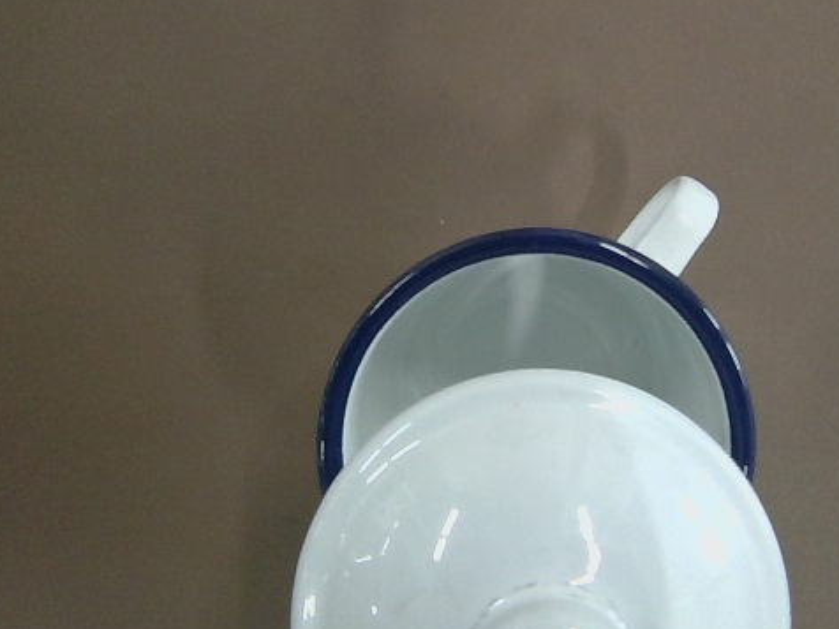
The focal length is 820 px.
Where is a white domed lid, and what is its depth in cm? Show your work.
Position in the image: (520, 480)
Edges: (312, 525), (769, 525)
Apparent size = 769 - 312 = 457 px
Actual size ~ 8.9 cm
Depth = focal length * actual size / apparent size = 820 * 8.9 / 457 = 16.0 cm
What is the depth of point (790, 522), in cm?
30.4
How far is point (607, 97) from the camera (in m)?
0.296
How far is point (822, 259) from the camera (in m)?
0.298
